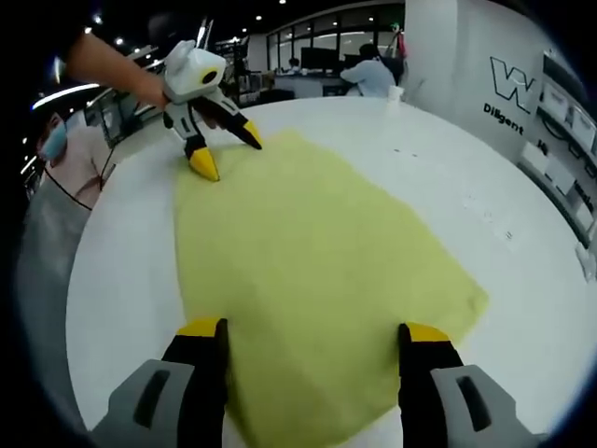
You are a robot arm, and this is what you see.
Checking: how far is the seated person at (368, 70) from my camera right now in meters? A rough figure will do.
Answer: Around 1.34 m.
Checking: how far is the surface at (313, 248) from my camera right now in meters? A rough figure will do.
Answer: Around 0.15 m.
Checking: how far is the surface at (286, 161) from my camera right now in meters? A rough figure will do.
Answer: Around 0.24 m.
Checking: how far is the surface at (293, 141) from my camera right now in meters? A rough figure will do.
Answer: Around 0.29 m.
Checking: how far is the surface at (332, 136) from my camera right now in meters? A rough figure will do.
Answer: Around 0.32 m.
